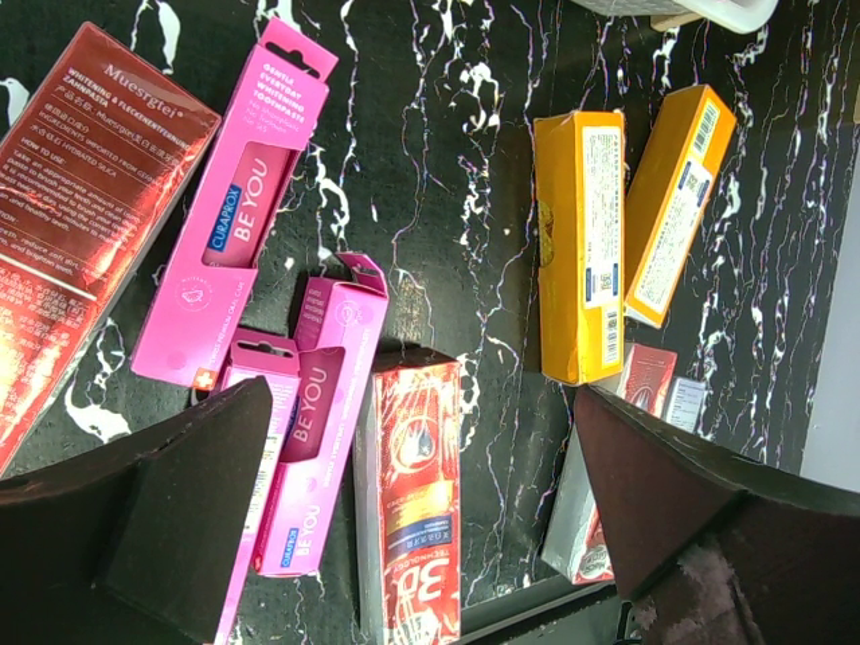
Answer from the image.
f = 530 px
[request] Which side of the fingers is the bright pink cardboard toothpaste box at (258, 355) on, and how far over in millimeters? Roughly is fine.
[reply] left: 85
